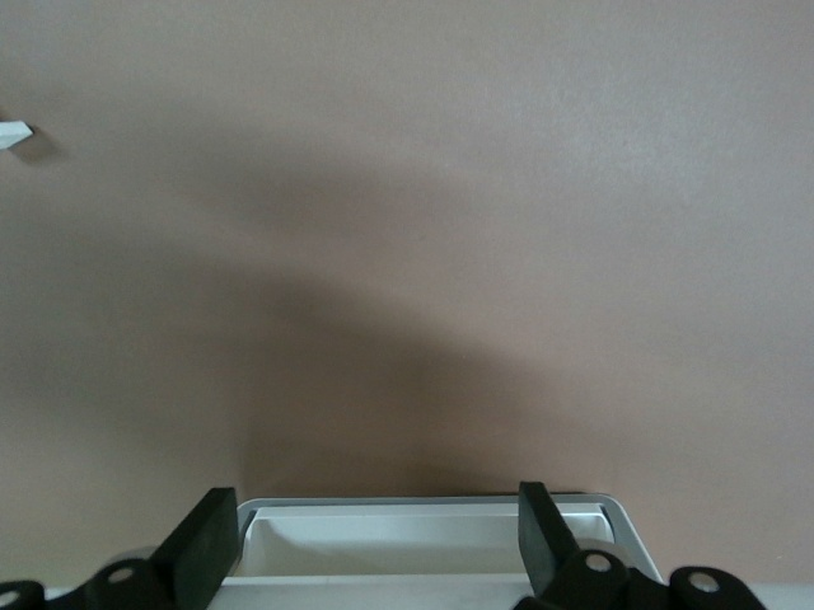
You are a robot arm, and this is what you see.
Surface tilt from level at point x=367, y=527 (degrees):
3
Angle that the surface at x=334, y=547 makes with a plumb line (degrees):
66
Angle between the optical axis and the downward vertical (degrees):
18
